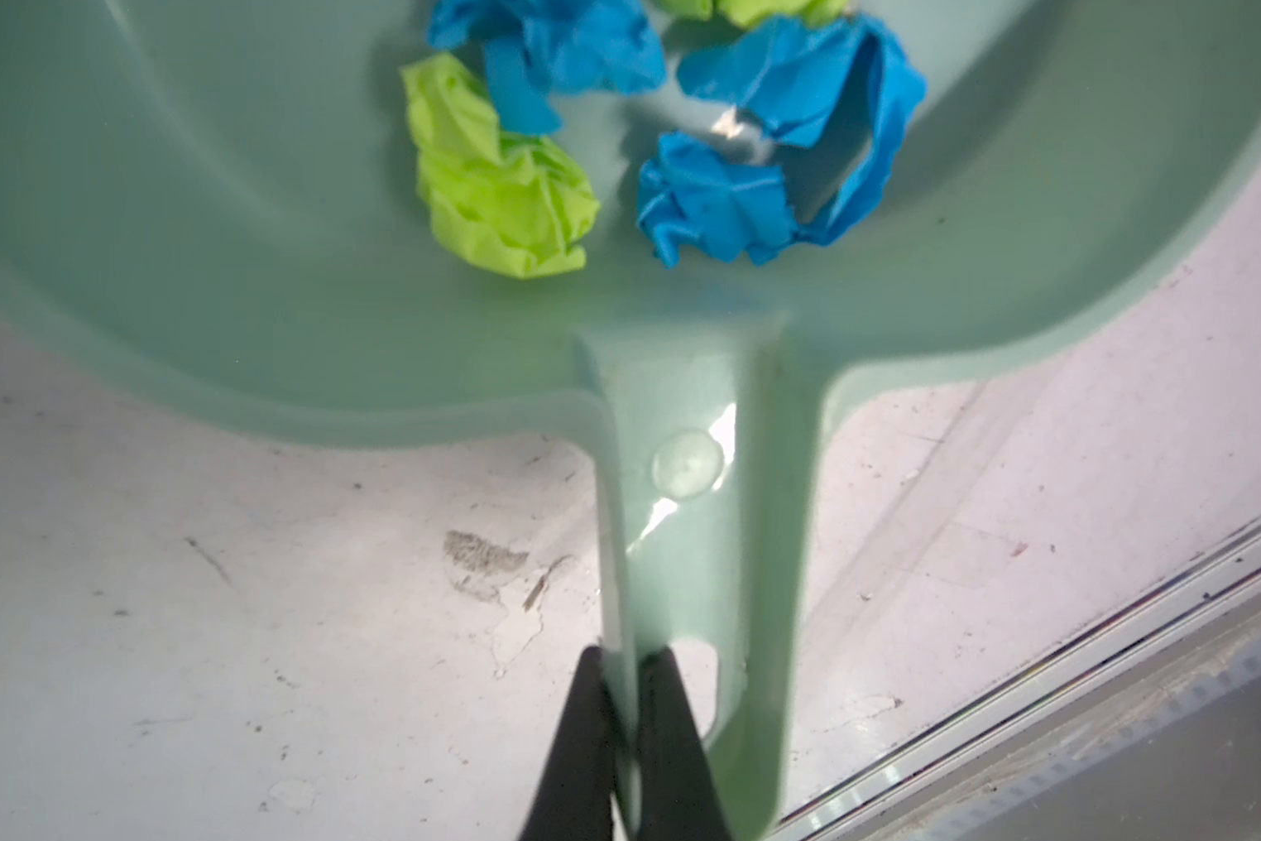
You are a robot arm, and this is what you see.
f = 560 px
Which half of a mirrored copy of this photo contains the pale green dustpan, left or right? right
For a person standing where the camera is and facing the same way, which hand, right or left, is nearer to the pale green dustpan? left
